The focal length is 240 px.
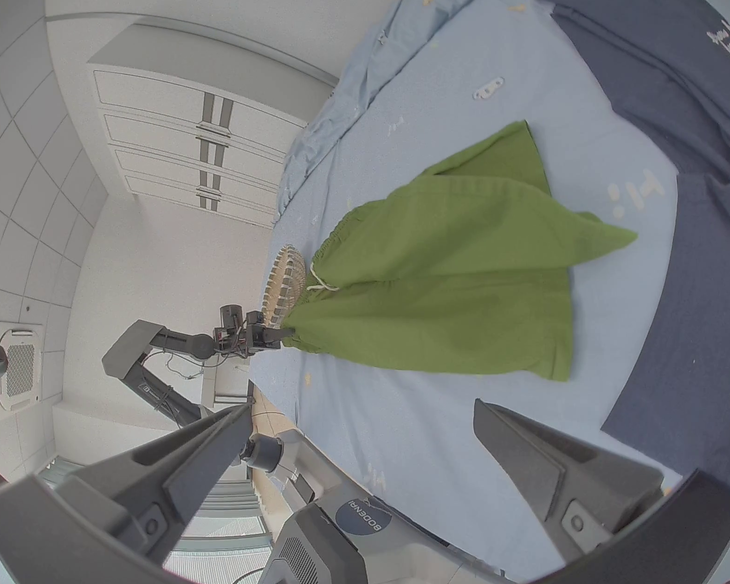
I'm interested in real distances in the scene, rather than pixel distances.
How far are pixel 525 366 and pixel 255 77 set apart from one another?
180.9cm

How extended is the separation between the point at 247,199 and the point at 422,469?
236.3 centimetres

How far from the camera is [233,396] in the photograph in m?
3.043

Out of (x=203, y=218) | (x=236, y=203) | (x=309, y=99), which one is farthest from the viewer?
(x=203, y=218)

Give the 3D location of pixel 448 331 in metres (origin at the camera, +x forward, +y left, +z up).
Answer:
(0.242, -0.087, -0.041)

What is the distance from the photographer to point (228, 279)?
275.9cm

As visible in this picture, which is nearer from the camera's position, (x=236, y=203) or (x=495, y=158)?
(x=495, y=158)

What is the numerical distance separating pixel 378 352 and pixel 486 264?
6.48 inches

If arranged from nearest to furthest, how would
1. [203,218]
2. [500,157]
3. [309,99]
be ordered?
1. [500,157]
2. [309,99]
3. [203,218]

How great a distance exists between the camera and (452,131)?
0.305 m

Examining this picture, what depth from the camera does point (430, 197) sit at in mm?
203

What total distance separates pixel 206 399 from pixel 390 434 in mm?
3462

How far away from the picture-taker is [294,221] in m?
0.982

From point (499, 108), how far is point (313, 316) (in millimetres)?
420

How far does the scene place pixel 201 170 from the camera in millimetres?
1572

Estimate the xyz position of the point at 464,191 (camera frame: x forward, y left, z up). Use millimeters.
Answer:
(179, -82, 81)

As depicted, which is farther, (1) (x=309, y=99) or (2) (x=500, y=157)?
(1) (x=309, y=99)

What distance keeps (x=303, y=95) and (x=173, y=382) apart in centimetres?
359.0

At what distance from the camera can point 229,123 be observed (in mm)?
1171

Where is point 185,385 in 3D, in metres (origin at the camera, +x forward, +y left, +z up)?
(2.671, 2.439, -1.284)

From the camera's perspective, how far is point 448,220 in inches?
7.83

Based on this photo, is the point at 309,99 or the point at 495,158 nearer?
the point at 495,158

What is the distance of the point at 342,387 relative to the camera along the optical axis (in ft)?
1.365
